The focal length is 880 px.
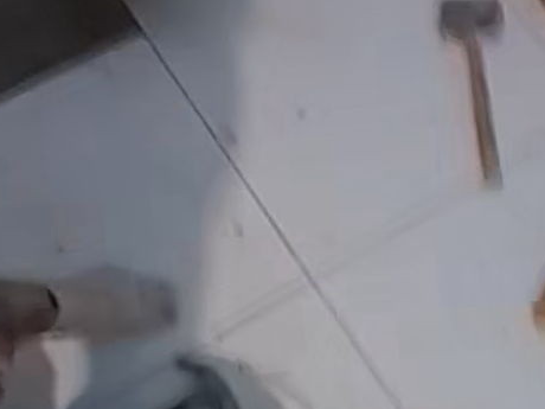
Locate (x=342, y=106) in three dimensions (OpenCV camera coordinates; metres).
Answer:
(0.110, -0.148, 1.368)

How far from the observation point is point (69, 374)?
124.4cm

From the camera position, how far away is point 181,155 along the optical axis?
1.350 metres

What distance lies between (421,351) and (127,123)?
56.0cm

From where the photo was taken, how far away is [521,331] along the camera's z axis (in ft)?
3.777

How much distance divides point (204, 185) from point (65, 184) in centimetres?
20.0

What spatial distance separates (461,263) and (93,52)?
653 millimetres

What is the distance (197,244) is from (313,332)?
8.65 inches

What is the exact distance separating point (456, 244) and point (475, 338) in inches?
5.65

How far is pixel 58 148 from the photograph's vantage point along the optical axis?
135.2 cm

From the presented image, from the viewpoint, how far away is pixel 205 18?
1.423m

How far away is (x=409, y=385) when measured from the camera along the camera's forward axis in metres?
1.159

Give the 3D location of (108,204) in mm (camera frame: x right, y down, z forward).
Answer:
(-235, 3, 1317)

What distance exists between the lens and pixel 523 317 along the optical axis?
115.9 cm

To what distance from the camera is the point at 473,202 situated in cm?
126.2

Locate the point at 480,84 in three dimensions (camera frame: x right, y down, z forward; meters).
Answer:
(0.317, -0.180, 1.344)

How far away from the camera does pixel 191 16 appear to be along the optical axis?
1424mm
